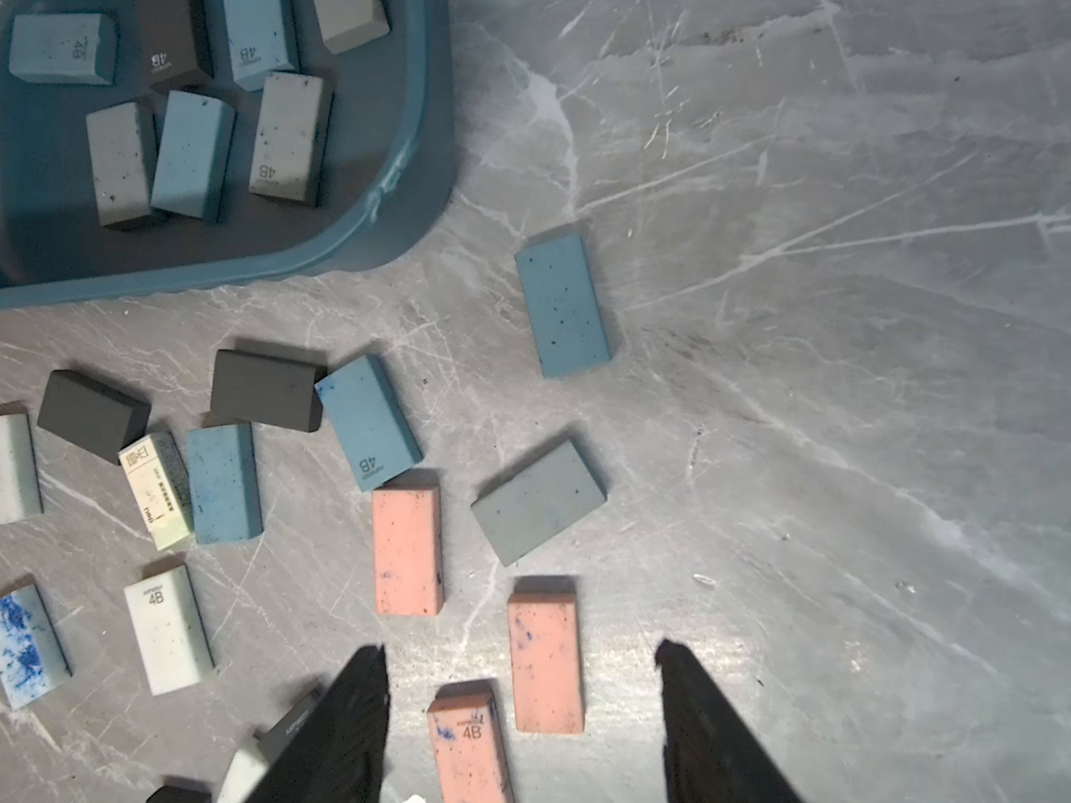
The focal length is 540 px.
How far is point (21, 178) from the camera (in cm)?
24.4
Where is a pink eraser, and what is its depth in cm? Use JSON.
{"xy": [462, 715], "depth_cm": 20.1}
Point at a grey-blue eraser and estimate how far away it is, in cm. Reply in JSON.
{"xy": [554, 266], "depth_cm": 19.5}
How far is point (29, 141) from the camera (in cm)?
24.3
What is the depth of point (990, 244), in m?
0.178
